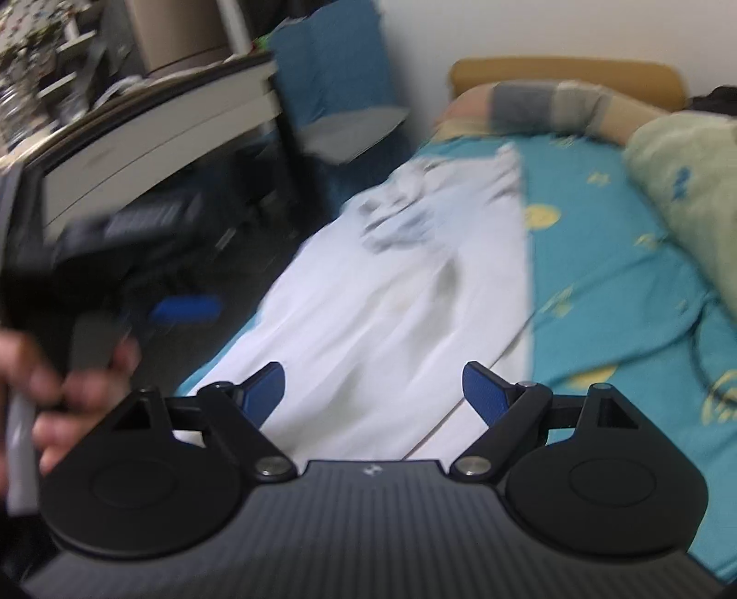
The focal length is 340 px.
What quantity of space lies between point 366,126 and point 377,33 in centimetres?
36.6

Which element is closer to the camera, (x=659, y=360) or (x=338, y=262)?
(x=659, y=360)

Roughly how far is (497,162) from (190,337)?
1.09m

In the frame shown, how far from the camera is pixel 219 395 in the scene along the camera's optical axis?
83 millimetres

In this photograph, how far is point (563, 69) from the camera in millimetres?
774

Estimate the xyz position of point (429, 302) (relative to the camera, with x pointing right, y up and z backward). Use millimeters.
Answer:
(57, -16, -349)

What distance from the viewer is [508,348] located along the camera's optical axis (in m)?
0.28

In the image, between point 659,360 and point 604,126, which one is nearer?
point 659,360

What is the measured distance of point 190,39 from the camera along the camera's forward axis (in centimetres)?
126.8

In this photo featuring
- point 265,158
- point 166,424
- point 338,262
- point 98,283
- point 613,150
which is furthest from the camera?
point 265,158

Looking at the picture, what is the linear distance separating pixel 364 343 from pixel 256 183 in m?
1.27

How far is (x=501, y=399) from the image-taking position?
0.325 ft

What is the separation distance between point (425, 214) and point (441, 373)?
0.830 ft

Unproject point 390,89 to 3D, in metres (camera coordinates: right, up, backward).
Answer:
(0.058, 0.687, -1.054)

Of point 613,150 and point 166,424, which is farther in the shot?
point 613,150

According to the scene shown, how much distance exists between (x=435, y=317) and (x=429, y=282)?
5.3 centimetres

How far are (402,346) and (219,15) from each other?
211.1cm

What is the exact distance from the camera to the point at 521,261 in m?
0.36

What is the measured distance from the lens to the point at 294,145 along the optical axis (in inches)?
34.85

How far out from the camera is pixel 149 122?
525 millimetres

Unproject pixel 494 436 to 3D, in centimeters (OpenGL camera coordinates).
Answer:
(2.6, -3.3, -6.6)

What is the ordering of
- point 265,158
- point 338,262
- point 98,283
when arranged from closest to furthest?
point 98,283 < point 338,262 < point 265,158

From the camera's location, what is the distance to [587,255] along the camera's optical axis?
0.37 m
